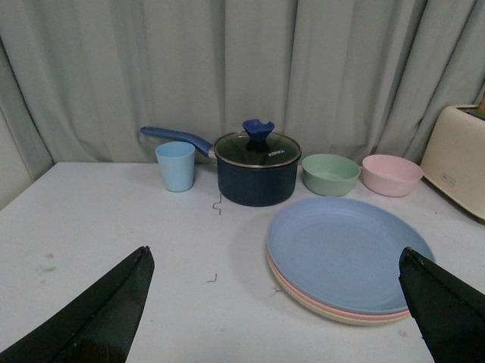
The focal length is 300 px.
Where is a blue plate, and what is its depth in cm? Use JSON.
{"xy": [336, 247], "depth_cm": 46.2}
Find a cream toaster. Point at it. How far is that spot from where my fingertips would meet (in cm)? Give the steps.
Where the fingertips would meet: at (268, 249), depth ≈ 10.2 cm
Cream toaster: at (453, 159), depth ≈ 58.8 cm
Ahead = object depth - fingertip depth = 58.8 - 10.2 = 48.6 cm
Right of the fingertips ≈ 40.6 cm
Down from the fingertips ≈ -7.4 cm
Distance = √(ahead² + right² + down²) = √(48.6² + 40.6² + (-7.4)²) = 63.8 cm
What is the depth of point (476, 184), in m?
0.54
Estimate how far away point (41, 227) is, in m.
0.51
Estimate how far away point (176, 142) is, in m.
0.62
